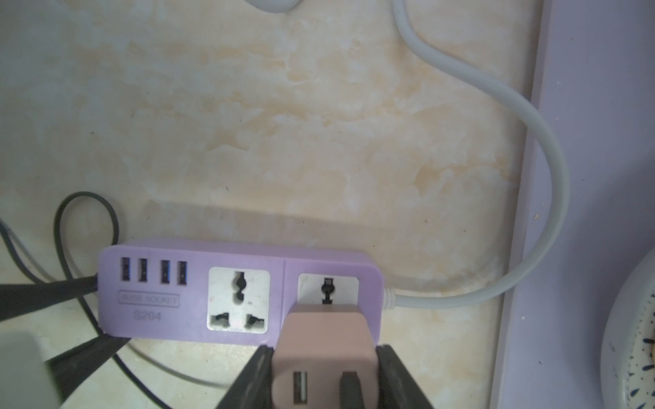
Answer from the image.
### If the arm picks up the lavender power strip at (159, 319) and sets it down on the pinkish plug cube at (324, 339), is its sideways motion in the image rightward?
yes

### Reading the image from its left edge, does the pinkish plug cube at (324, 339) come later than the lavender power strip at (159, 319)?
yes

